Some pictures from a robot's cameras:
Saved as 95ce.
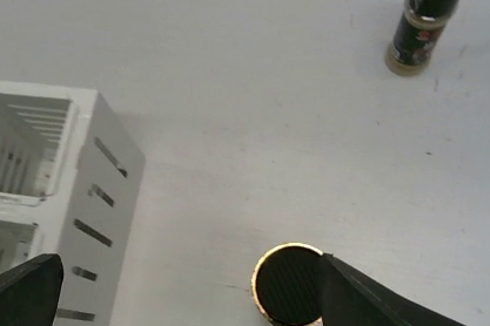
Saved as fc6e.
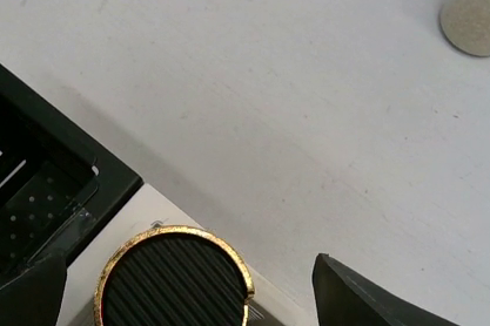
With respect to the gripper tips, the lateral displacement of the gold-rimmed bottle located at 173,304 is 0.3cm left.
